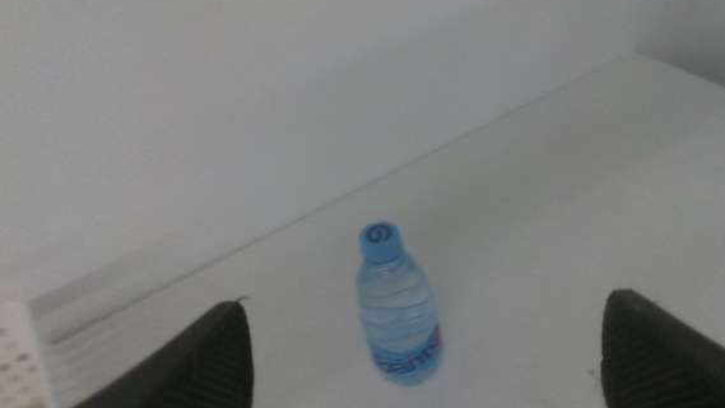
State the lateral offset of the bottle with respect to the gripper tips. 0.011m to the left
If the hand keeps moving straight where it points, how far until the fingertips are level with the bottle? Approximately 0.270m
